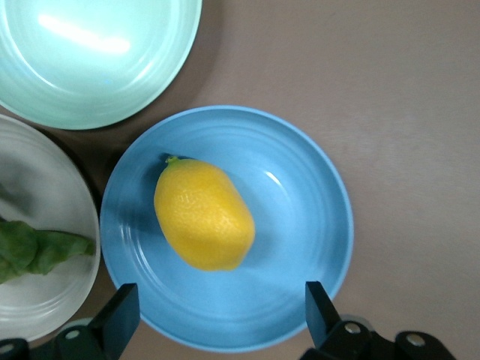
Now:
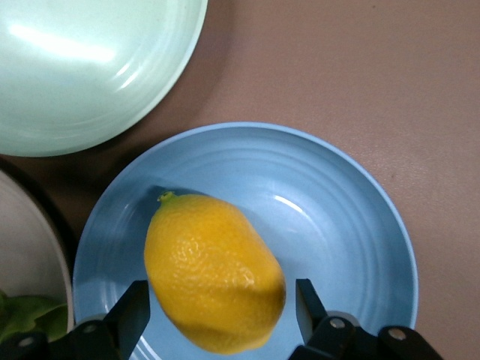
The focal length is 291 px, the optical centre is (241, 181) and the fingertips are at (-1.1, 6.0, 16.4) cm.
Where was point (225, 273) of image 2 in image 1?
[209, 211]
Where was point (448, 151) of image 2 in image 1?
[389, 130]
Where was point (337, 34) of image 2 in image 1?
[304, 35]
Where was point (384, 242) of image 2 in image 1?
[333, 202]
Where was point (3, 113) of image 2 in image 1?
[49, 97]
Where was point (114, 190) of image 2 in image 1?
[130, 154]
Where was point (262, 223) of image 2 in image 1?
[241, 183]
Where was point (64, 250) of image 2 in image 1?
[93, 199]
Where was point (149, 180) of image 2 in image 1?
[156, 147]
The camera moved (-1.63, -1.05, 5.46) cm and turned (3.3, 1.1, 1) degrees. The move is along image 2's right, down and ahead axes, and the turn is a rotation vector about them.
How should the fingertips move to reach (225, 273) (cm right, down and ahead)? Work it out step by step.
In image 1: (209, 211)
Lens distortion: small
Without the rotation = (209, 211) rotated by (-3.3, -1.1, -1) degrees = (204, 229)
Shift in y = 229 - 273 = -44 px
Pixels from centre = 229 - 181 = 48 px
Depth = (focal length * move down - pixels from centre * move ahead) / shift = (291 * (-1.05) - 48 * 5.46) / (-44) = (-305.55 - 262.08) / (-44) = -567.63 / (-44) = 12.9 cm
Right of the camera = (x - centre x) * depth / focal length = (225 - 241) * 12.9 / 291 = -0.7 cm
Down from the camera = (y - centre y) * depth / focal length = (273 - 181) * 12.9 / 291 = 4.1 cm
Offset = (right, down, depth) - fingertips = (-0.7, 4.1, 12.9) - (-1.1, 6.0, 16.4) = (0.4, -1.9, -3.5) cm
Between the fingers? no
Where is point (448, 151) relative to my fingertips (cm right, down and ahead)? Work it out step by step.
In image 1: (389, 130)
Lens distortion: small
Without the rotation = (389, 130) rotated by (-3.3, -1.1, -1) degrees = (380, 145)
Shift in x = 380 - 448 = -68 px
Pixels from centre = 380 - 241 = 139 px
Depth = (focal length * move right - pixels from centre * move ahead) / shift = (291 * (-1.63) - 139 * 5.46) / (-68) = (-474.33 - 758.94) / (-68) = -1233.27 / (-68) = 18.1 cm
Right of the camera = (x - centre x) * depth / focal length = (448 - 241) * 18.1 / 291 = 12.9 cm
Down from the camera = (y - centre y) * depth / focal length = (151 - 181) * 18.1 / 291 = -1.9 cm
Offset = (right, down, depth) - fingertips = (12.9, -1.9, 18.1) - (-1.1, 6.0, 16.4) = (14.0, -7.9, 1.7) cm
Between the fingers? no
